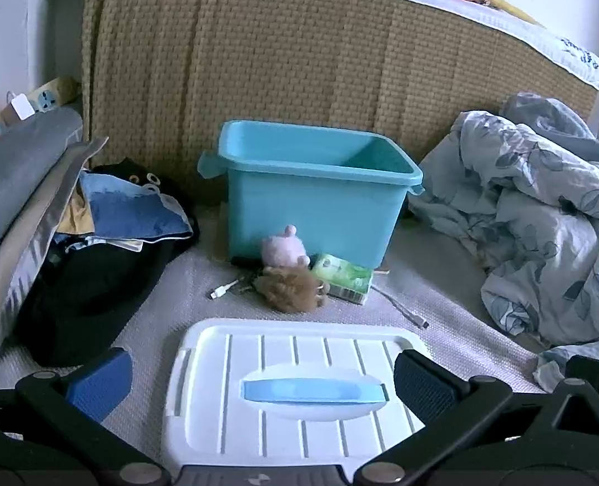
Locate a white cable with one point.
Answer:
[402, 308]

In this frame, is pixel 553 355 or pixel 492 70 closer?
pixel 553 355

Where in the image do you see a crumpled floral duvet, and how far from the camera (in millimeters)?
(590, 224), 460 millimeters

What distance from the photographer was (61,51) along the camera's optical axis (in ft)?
2.193

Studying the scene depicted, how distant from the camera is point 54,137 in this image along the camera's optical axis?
1.668 feet

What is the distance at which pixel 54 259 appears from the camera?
40.8 centimetres

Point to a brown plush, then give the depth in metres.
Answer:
(291,291), 0.465 metres

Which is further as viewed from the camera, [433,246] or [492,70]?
[492,70]

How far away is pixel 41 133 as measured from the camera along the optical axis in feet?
1.600

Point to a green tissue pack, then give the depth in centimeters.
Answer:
(343,277), 51.2 centimeters

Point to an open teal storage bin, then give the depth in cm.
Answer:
(313,191), 49.7 cm

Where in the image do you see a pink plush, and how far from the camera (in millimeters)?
(283, 247), 488 millimeters

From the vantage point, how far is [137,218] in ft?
1.703

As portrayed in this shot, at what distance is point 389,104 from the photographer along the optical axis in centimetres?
71.6

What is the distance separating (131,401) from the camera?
12.96 inches

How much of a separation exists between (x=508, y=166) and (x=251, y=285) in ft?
1.254

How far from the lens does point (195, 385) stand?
343mm

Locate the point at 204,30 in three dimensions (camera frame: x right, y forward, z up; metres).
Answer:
(-0.150, 0.608, 0.351)

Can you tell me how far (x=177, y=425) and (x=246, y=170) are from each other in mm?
284

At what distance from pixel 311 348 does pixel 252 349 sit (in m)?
0.060

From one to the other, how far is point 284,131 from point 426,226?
29.2cm

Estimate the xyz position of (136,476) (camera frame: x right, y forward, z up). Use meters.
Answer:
(-0.026, 0.056, -0.038)

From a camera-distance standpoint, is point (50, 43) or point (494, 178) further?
point (50, 43)
